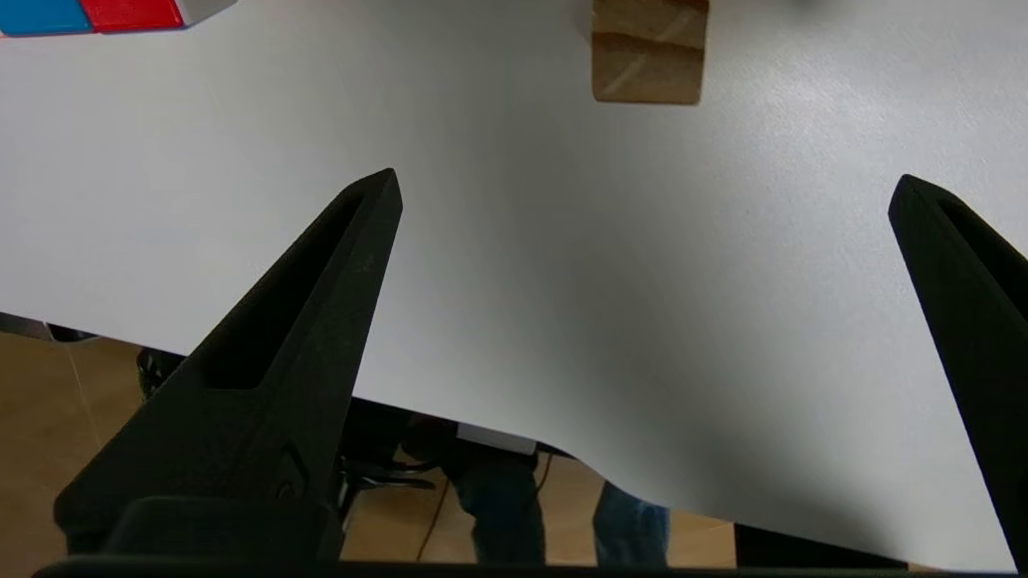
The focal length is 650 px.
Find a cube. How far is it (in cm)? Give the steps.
Position in the image: (650, 37)
Endpoints: (591, 31), (706, 35)
Span in the image = √((706 - 591)² + (35 - 31)²) = 115 px
Real span ≈ 2.4 cm
Depth = focal length · real span / span in the image = 650 · 2.4 / 115 = 13.6 cm
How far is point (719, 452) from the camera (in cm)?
25.3
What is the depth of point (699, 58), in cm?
13.6
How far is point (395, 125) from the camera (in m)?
0.188
